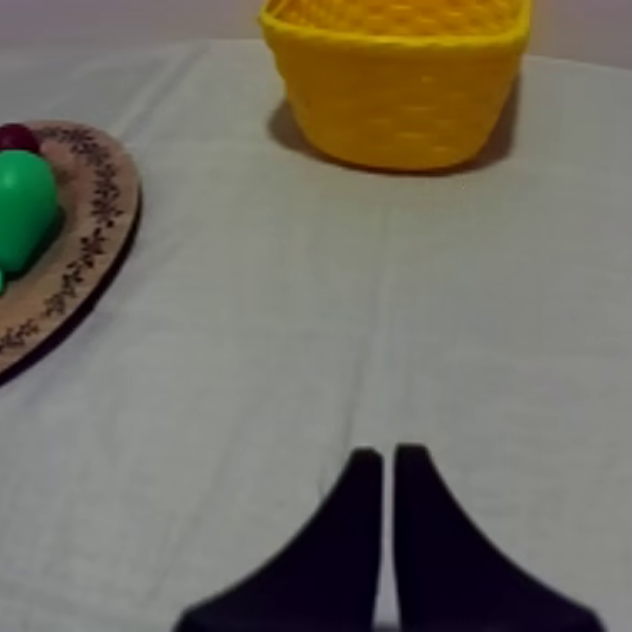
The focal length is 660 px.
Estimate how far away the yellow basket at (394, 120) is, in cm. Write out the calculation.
True span ≈ 15.1 cm
Edges: (284, 86), (513, 86)
Span in pixels = 513 - 284 = 229 px
Depth = focal length · true span / span in pixels = 660 · 15.1 / 229 = 43.5 cm
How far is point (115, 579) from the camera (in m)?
0.24
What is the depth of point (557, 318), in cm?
35.6
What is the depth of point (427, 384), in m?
0.32
